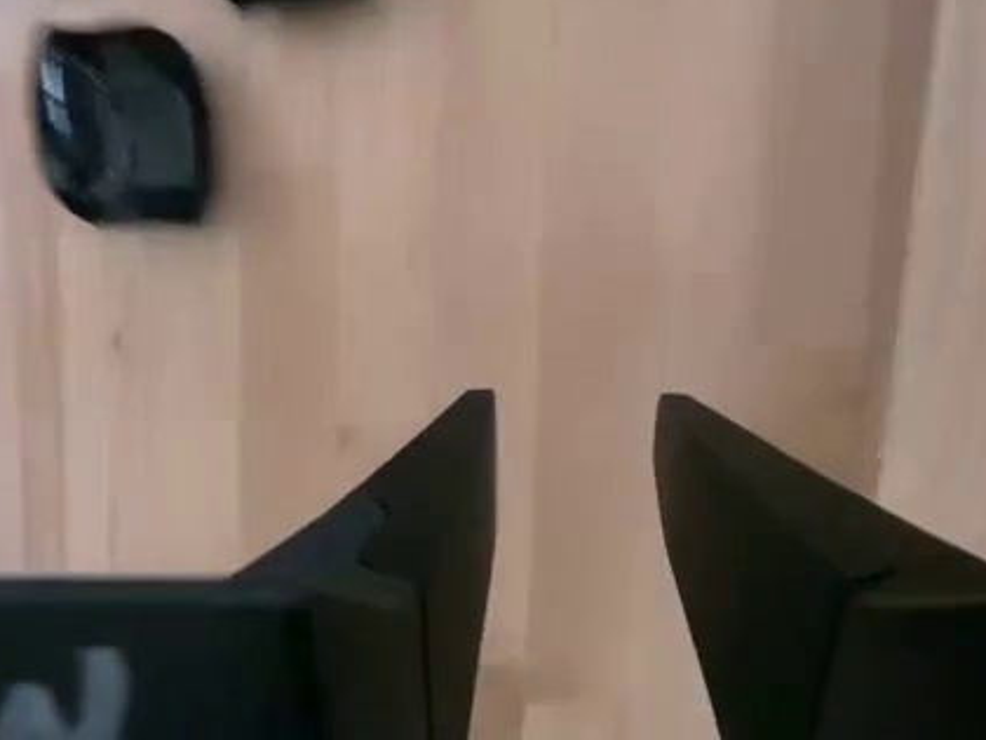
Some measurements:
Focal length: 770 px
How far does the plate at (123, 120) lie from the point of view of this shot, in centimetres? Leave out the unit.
33.1
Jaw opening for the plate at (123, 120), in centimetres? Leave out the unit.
7.5
